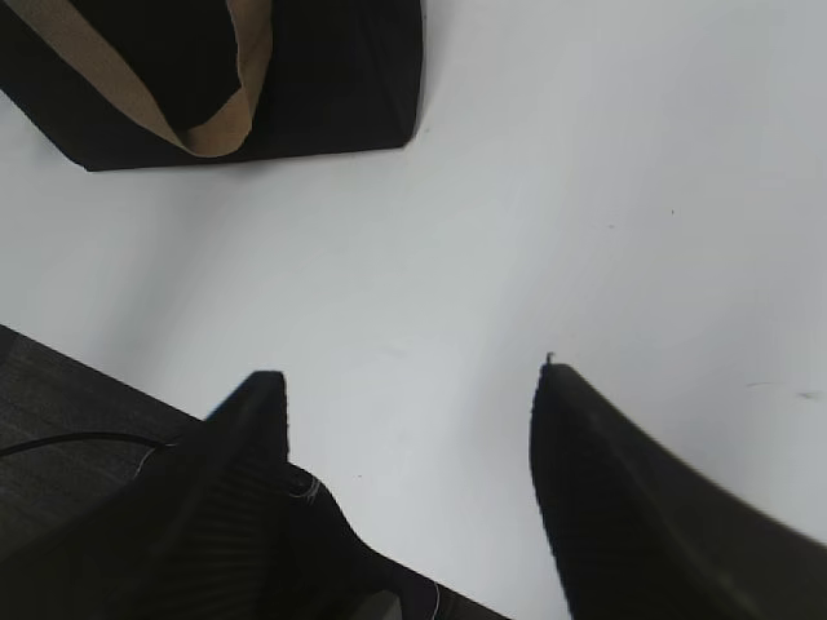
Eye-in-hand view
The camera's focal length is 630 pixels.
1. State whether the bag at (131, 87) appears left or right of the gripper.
left
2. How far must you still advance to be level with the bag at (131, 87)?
0.298 metres
